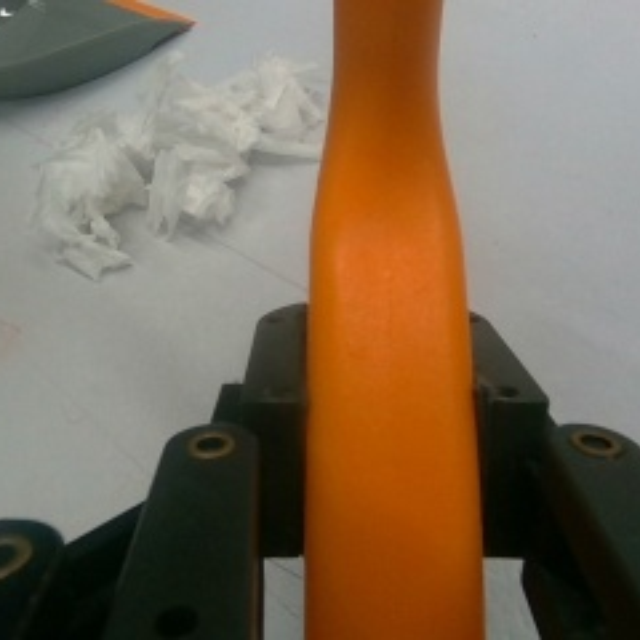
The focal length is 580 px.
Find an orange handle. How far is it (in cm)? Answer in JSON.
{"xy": [393, 521], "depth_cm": 7.0}
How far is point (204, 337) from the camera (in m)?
0.23
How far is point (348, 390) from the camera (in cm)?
7.6
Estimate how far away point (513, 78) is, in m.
0.29
